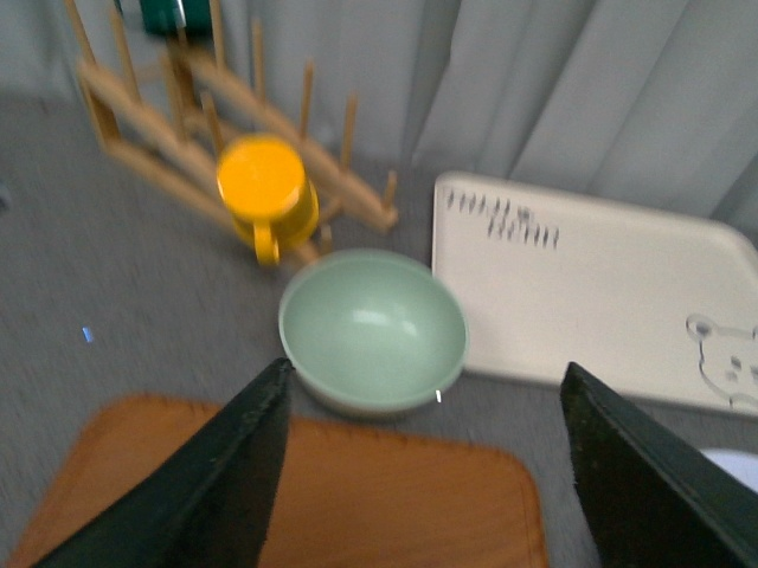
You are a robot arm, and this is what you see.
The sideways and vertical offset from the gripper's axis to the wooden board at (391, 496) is 0.002 metres to the left and 0.197 metres down.
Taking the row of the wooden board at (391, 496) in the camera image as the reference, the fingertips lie above it.
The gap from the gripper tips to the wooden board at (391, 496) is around 0.229 metres.
